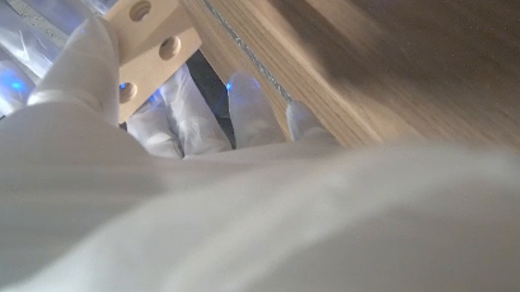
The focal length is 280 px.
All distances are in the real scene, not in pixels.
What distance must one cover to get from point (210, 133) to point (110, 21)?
6.8 cm

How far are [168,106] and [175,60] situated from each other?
0.026 meters

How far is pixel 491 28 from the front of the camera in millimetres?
111

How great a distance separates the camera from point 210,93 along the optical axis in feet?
2.106

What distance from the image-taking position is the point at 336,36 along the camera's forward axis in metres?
0.185

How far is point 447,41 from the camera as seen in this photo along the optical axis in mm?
127

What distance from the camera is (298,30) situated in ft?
0.717

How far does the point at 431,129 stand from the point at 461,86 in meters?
0.032

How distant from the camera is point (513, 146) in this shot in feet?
0.431

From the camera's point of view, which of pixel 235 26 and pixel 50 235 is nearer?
pixel 50 235

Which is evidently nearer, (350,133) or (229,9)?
(350,133)

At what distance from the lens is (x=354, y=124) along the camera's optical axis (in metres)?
0.230

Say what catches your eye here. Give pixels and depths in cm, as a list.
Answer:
- block (149,41): 12.1 cm

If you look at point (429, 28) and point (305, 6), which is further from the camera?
point (305, 6)

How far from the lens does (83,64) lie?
81 mm

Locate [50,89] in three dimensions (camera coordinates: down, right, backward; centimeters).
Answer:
(-1.5, -5.9, -6.9)

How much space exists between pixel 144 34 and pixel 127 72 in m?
0.018

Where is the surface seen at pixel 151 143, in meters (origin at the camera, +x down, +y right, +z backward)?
(-0.002, -0.058, -0.143)
